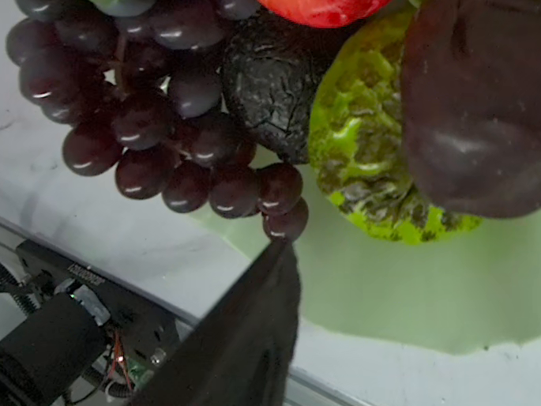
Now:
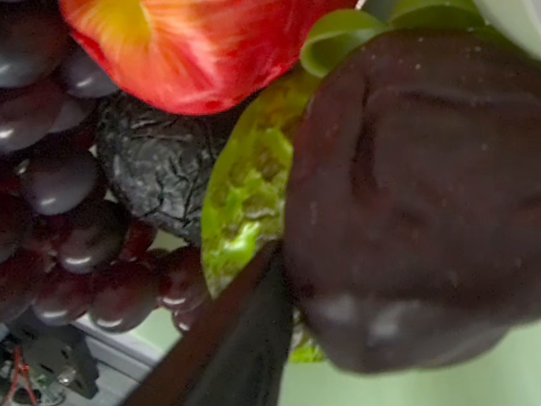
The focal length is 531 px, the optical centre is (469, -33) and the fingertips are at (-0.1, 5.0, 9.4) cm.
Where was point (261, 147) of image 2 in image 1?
[364, 63]
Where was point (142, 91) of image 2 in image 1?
[284, 4]
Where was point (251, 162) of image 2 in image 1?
[356, 74]
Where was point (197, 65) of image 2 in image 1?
out of view
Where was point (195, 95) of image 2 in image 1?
[326, 6]
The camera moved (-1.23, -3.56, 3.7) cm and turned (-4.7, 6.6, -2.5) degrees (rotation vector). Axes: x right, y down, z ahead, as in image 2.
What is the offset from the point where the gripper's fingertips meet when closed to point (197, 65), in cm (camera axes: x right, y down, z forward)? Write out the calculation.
Same point in image 1: out of view, so can't triangulate
Estimated depth ~ 10.8 cm
Right of the camera = (x - centre x) * depth / focal length = (197 - 469) * 10.8 / 531 = -5.5 cm
Down from the camera = (y - centre y) * depth / focal length = (65 - (-33)) * 10.8 / 531 = 2.0 cm
Offset = (right, down, depth) - fingertips = (-5.5, 2.0, 10.8) - (-0.1, 5.0, 9.4) = (-5.4, -3.0, 1.4) cm
Between the fingers? no
